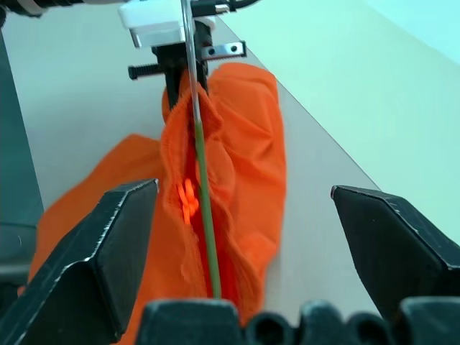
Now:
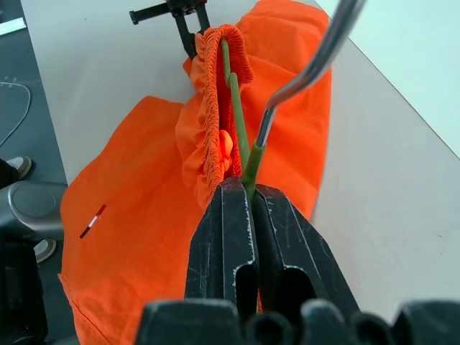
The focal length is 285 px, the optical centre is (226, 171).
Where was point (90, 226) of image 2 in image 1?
hidden
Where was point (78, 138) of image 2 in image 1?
[64, 166]
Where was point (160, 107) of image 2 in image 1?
[142, 142]
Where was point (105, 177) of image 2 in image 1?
[88, 199]
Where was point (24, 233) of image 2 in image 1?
out of view
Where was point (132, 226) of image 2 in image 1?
hidden
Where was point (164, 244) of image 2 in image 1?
hidden
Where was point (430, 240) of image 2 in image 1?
hidden
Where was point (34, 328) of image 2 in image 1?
out of view
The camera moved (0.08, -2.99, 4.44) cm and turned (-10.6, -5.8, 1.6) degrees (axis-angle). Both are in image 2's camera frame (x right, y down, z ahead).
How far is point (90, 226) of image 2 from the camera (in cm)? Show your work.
In image 1: hidden, so can't triangulate
Depth ≈ 25.5 cm
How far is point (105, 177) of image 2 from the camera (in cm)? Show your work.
In image 1: (88, 199)
Lens distortion: small
Without the rotation = (88, 199) rotated by (10.6, 5.8, -1.6) degrees = (122, 149)
Shift in y = 149 − 177 = -28 px
Pixels from centre = 149 − 171 = -22 px
Depth = (focal length × move down − pixels from centre × move ahead) ÷ shift = (285 × (-2.99) − (-22) × 4.44) ÷ (-28) = (-852.15 − (-97.68)) ÷ (-28) = -754.47 ÷ (-28) = 26.9 cm
